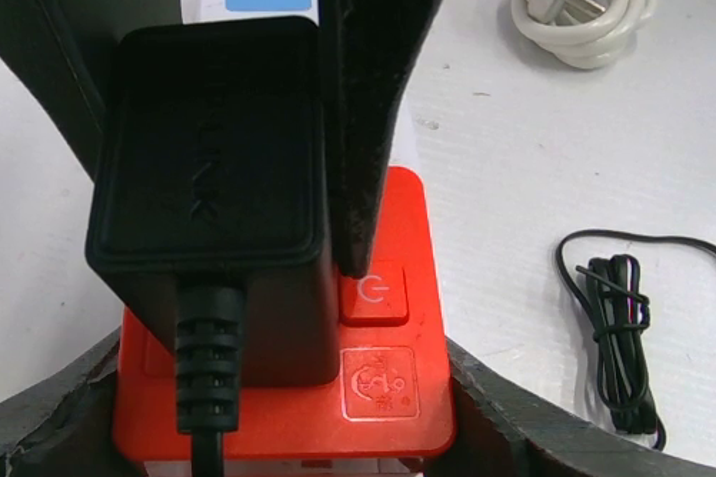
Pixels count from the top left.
Applying a synthetic depth-of-field filter focused right near the lens, which would lose less detail, the plug at [215, 159] or the square power button at [375, 294]?
Answer:
the plug
Sweeping across the picture rightward, which of the square power button at [375, 294] or the plug at [215, 159] gets touched last?
Answer:
the square power button
Assuming they are the same real size, which would fill more of this camera's frame, the plug at [215, 159] or the square power button at [375, 294]?
Answer:
the plug
With a gradient filter shading the lower part of the frame, which of the square power button at [375, 294] or the plug at [215, 159] receives heavier shading?
Answer:
the square power button
Starting above the square power button at [375, 294], does the gripper need to move left in the image to reach the plug at [215, 159]?
Answer:
yes
